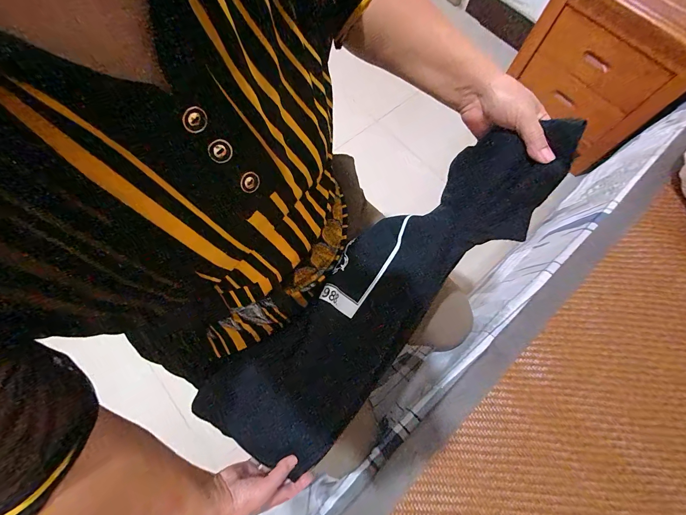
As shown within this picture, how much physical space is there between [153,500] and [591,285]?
70.5 centimetres

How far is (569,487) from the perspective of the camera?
435mm

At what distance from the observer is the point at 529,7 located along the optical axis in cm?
133.2

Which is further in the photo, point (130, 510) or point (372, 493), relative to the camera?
point (372, 493)

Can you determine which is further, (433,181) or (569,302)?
(569,302)

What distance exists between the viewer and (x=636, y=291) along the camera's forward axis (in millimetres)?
537

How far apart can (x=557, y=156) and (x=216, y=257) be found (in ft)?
1.174

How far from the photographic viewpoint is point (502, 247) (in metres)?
1.002

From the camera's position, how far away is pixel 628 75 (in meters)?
0.996

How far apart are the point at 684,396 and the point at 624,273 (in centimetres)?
20.6

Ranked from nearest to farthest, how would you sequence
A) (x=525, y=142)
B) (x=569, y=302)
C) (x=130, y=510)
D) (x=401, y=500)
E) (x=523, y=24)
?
1. (x=130, y=510)
2. (x=525, y=142)
3. (x=401, y=500)
4. (x=569, y=302)
5. (x=523, y=24)

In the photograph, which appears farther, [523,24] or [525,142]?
[523,24]

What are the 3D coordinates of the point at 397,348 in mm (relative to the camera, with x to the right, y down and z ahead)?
(78, 130, 436)

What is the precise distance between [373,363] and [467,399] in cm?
16.9

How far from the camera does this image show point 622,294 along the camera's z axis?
21.05 inches

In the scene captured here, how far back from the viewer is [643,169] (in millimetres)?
636

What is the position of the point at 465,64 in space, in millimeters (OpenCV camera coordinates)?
(136, -215, 337)

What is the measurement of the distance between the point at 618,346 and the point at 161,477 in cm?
67.6

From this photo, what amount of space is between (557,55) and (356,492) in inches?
57.85

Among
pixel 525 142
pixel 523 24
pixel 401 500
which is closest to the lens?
pixel 525 142

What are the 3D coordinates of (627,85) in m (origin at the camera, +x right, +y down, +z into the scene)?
(0.946, -0.572, 1.006)

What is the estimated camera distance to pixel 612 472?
0.442 meters

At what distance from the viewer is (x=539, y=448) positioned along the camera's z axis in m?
0.450
